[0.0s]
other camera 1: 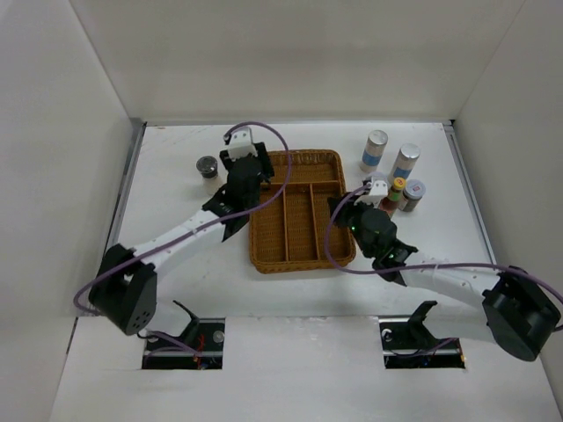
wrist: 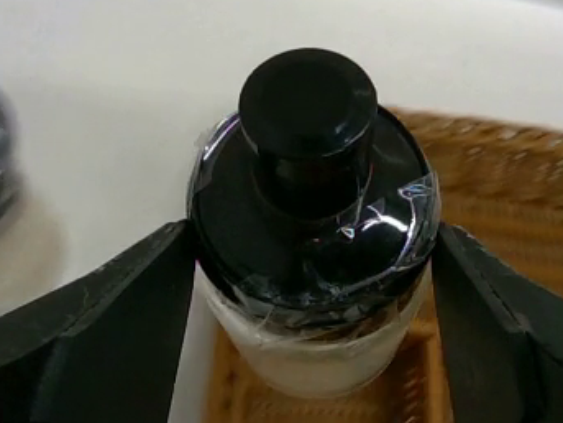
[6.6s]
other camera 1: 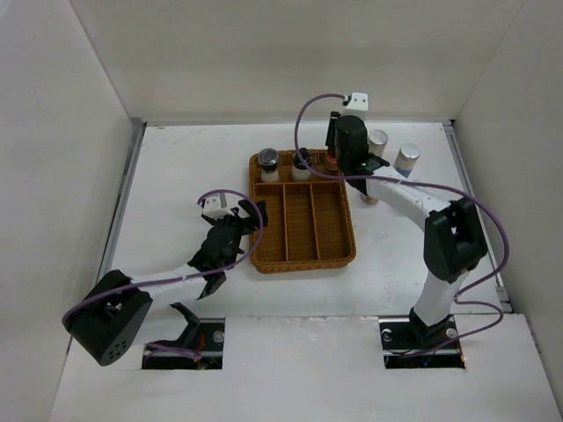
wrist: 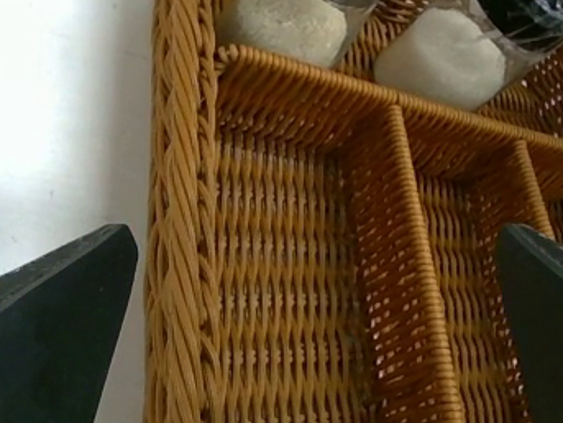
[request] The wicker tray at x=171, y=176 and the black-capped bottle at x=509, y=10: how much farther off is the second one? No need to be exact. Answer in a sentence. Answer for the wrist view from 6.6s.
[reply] The depth of the black-capped bottle at x=509, y=10 minus the depth of the wicker tray at x=171, y=176 comes out to 0.06 meters.
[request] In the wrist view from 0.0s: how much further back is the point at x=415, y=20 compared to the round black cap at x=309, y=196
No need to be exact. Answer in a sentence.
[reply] The difference in camera distance, the point at x=415, y=20 minus the round black cap at x=309, y=196, is 0.37 meters.
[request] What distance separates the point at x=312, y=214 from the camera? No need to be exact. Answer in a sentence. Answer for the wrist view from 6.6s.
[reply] Seen from the camera, the point at x=312, y=214 lies at a depth of 0.31 meters.
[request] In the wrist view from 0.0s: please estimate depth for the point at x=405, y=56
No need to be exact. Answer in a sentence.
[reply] The point at x=405, y=56 has a depth from the camera of 0.47 meters.
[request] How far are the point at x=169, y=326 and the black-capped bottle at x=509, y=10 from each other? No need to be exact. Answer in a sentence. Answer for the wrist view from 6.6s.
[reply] Measured in 3D, the distance from the point at x=169, y=326 to the black-capped bottle at x=509, y=10 is 0.21 meters.
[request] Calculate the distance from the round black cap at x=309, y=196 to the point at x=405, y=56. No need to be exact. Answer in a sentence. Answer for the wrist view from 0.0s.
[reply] A string stretched from the round black cap at x=309, y=196 to the point at x=405, y=56 would measure 0.38 meters.
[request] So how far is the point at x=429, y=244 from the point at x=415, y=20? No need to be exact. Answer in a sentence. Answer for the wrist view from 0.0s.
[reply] A straight line from the point at x=429, y=244 to the point at x=415, y=20 would be 0.40 meters long.
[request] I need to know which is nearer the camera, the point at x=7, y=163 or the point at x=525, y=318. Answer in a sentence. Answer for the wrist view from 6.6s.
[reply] In the comparison between the point at x=7, y=163 and the point at x=525, y=318, the closer to the camera is the point at x=525, y=318.
